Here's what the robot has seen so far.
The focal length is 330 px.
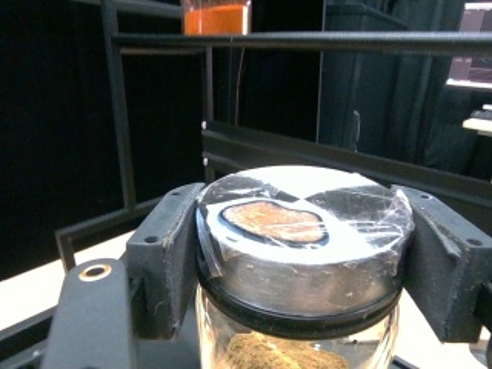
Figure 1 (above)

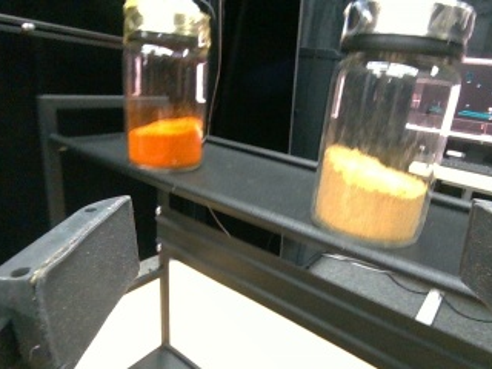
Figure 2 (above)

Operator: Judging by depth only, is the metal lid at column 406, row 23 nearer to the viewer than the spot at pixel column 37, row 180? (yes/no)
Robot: yes
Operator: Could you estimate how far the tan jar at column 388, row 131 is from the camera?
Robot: 0.126 m
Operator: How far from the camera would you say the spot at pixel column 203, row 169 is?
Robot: 0.221 m
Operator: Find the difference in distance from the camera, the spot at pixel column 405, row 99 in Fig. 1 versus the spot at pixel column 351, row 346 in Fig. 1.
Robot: 1.873 m
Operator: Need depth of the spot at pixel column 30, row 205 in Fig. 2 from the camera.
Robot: 1.051 m
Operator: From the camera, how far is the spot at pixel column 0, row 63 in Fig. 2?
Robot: 0.902 m
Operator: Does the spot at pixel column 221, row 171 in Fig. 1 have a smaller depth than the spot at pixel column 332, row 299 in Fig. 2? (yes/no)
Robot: no
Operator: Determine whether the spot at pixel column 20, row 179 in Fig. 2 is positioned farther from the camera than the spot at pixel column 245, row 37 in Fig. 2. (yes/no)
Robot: no
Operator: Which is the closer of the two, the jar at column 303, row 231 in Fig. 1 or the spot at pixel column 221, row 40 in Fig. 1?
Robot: the jar at column 303, row 231 in Fig. 1
